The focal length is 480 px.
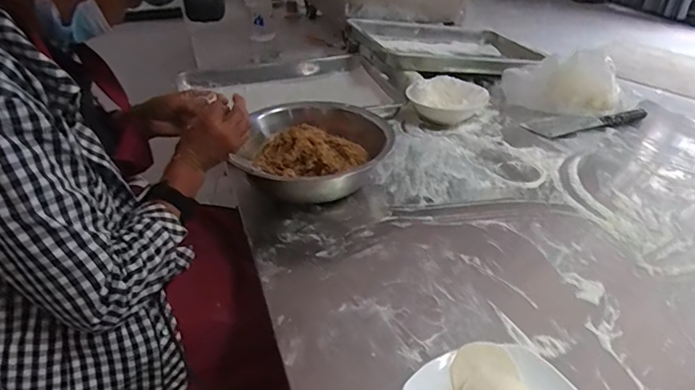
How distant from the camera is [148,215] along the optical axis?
1.971 feet

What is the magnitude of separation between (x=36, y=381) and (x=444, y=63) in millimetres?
1029

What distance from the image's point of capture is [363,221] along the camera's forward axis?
0.738 m

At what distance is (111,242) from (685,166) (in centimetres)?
94.4

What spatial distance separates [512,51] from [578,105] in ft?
1.653

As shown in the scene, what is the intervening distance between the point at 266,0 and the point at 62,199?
1.113 metres

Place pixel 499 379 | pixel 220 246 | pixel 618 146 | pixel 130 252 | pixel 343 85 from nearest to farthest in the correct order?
pixel 499 379, pixel 130 252, pixel 220 246, pixel 618 146, pixel 343 85

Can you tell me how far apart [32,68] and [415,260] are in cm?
50.1

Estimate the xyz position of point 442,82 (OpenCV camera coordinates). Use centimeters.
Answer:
(21.1, -25.0, 107.2)

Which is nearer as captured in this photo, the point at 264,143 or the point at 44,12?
the point at 44,12

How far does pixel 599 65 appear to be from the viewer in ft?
3.230

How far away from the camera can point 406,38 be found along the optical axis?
4.520 ft

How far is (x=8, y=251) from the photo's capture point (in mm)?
477

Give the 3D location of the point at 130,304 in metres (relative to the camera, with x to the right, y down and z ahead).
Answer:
(-0.245, 0.124, 0.544)

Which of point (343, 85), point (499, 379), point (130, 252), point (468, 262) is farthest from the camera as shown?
point (343, 85)

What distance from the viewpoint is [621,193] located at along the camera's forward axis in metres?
0.796

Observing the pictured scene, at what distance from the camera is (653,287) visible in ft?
2.058

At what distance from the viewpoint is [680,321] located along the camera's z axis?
580 mm

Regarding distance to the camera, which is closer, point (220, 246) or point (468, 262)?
point (468, 262)

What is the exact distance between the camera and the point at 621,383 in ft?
1.674

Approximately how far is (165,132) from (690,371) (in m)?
0.752

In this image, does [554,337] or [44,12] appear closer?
[44,12]

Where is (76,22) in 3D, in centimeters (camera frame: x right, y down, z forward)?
(-27.9, -17.8, 49.6)
